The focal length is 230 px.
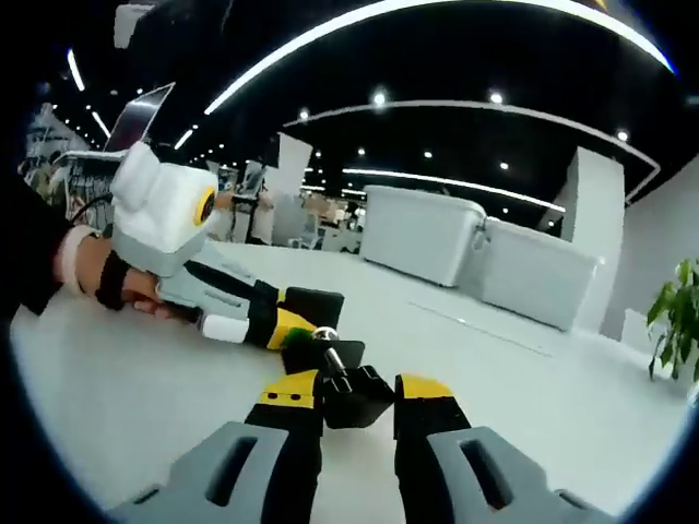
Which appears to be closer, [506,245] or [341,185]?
[506,245]

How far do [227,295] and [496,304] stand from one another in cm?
69.1

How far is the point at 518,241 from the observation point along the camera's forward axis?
53.7 cm

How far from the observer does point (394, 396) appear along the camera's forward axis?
0.304 ft

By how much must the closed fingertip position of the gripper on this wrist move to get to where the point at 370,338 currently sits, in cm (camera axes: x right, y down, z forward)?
(0.0, 2.6, 10.9)

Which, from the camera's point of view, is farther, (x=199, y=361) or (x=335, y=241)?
(x=335, y=241)

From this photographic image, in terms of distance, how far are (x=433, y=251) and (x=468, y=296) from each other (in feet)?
0.617

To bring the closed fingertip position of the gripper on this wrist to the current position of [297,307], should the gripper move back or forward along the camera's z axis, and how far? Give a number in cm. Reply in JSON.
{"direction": "forward", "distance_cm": 4.7}

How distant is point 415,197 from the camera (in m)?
0.703

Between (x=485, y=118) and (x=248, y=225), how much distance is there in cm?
328.6

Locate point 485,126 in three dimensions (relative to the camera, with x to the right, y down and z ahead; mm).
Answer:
(1853, -2027, 2616)

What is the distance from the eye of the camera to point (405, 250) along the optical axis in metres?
0.757

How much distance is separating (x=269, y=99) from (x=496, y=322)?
13.823ft

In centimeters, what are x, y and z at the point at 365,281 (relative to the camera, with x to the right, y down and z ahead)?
(1.1, 4.2, 52.0)

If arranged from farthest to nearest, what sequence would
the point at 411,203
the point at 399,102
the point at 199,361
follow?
the point at 399,102 > the point at 411,203 > the point at 199,361

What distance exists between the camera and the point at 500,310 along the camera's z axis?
0.576 m

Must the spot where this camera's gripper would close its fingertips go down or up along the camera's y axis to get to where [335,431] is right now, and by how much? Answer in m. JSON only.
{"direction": "down", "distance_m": 0.039}

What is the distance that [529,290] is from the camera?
0.531m

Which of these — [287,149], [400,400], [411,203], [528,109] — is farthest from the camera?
[287,149]

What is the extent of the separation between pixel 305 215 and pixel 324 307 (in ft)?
10.261

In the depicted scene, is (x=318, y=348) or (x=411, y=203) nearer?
(x=318, y=348)

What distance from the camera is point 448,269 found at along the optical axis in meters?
0.676

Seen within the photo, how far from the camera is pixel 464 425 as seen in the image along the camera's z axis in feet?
0.183

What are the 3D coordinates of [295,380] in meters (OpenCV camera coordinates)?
(-0.029, 0.052, 0.090)

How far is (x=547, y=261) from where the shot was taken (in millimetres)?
484

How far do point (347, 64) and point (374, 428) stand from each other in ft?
10.735

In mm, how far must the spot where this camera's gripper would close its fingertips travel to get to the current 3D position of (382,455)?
61
